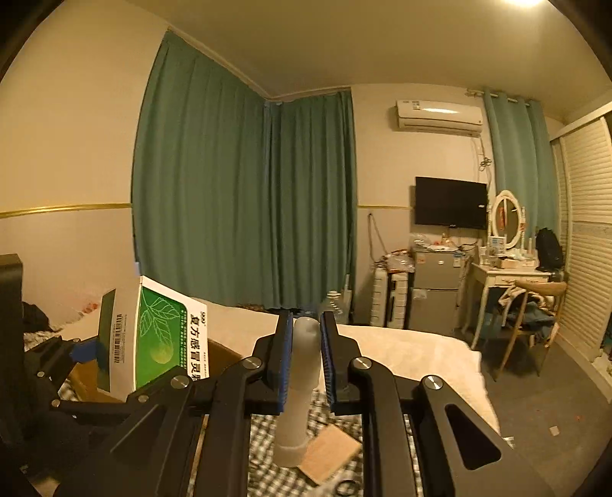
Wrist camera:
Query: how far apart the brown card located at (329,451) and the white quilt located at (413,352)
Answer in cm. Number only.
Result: 32.7
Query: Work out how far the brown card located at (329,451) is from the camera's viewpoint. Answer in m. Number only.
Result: 0.296
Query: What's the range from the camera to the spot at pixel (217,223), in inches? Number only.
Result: 67.2
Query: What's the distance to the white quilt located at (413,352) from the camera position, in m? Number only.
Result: 0.511
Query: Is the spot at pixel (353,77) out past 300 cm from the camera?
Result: no
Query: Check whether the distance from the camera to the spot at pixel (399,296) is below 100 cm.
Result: no
